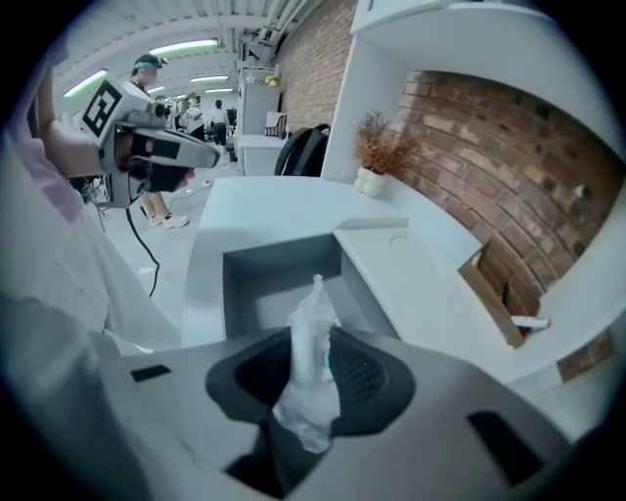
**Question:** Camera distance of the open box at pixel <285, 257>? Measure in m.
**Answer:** Around 0.172 meters.

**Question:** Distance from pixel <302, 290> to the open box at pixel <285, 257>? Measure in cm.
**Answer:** Around 4.6 centimeters.

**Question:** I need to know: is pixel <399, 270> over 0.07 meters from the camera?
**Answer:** Yes.

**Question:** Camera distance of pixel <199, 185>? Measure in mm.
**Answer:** Around 1787 millimeters.

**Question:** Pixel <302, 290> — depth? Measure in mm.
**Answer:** Around 179 millimeters.

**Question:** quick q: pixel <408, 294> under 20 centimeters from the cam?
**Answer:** Yes.

